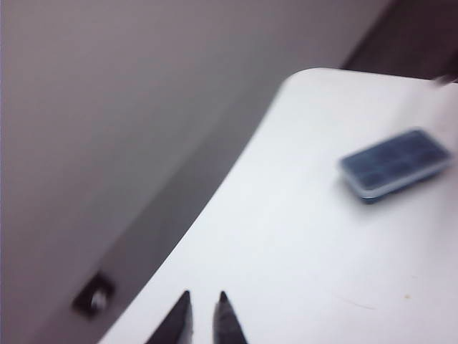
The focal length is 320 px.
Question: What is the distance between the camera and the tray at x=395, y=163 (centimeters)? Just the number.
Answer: 38.2

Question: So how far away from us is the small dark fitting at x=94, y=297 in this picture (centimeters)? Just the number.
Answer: 74.9

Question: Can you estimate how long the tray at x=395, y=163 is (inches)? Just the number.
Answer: 4.7

